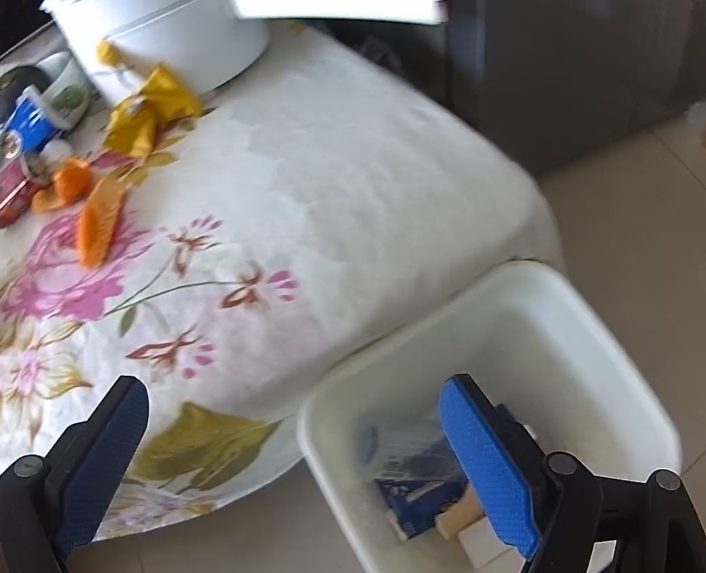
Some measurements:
lens-to-white plastic bin @ (623, 373) distance - 24.7 cm
lens-to-surface at (550, 200) distance - 62.7 cm
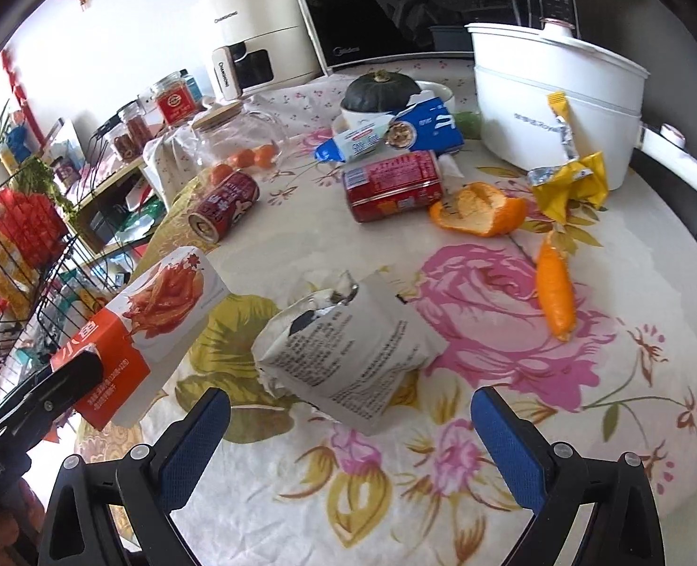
lens-to-table @ (444, 518) distance - 10.7 cm
lens-to-crumpled bag @ (350, 348) distance - 13.6 cm
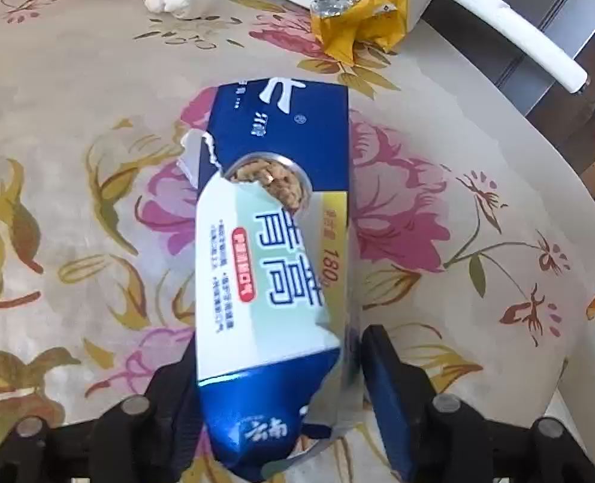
lens-to-surface at (94, 172) distance - 14.3 cm
lens-to-flowered tablecloth @ (5, 117) distance - 13.9 cm
